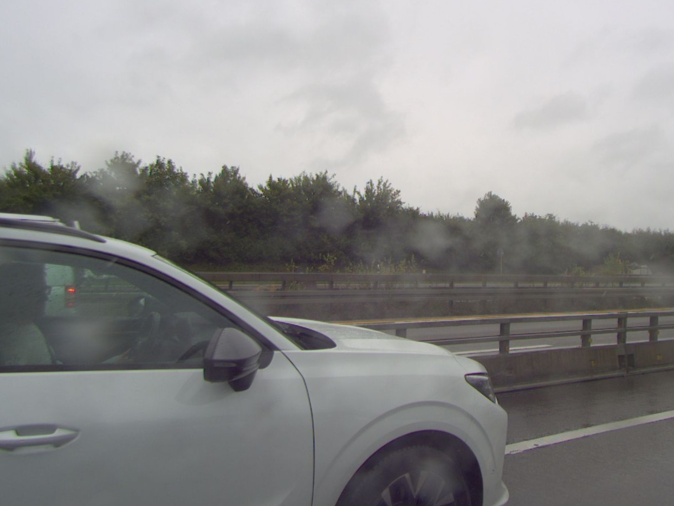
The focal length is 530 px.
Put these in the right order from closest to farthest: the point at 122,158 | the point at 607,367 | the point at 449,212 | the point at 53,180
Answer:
the point at 607,367, the point at 53,180, the point at 122,158, the point at 449,212

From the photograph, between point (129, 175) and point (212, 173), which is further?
point (212, 173)

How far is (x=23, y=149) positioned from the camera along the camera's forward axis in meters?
34.1

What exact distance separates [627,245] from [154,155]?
51.2 m

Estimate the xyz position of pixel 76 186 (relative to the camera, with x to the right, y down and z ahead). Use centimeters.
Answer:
(-1647, -403, 3478)

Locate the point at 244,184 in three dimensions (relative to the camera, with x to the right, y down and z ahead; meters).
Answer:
(-6.62, -4.71, 38.70)

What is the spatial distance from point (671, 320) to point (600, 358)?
204 cm

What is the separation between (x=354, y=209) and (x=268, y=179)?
283 inches

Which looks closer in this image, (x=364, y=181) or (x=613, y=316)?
(x=613, y=316)

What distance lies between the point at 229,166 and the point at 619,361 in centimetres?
3573

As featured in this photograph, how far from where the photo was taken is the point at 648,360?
295 inches

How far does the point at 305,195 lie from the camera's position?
140 feet

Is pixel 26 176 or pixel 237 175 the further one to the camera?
pixel 237 175

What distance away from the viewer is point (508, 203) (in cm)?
5183

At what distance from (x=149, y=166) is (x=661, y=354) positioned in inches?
1424

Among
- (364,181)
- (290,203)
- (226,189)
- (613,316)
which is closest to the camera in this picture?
(613,316)

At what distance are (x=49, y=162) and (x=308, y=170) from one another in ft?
59.1

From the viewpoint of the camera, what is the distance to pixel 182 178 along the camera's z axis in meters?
39.5

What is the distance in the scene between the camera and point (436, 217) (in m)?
48.1

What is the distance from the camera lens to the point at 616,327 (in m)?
7.31

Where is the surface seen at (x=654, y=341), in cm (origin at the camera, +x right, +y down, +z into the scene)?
(463, 124, 753)

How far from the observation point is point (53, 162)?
33.9m

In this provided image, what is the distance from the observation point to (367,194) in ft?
148
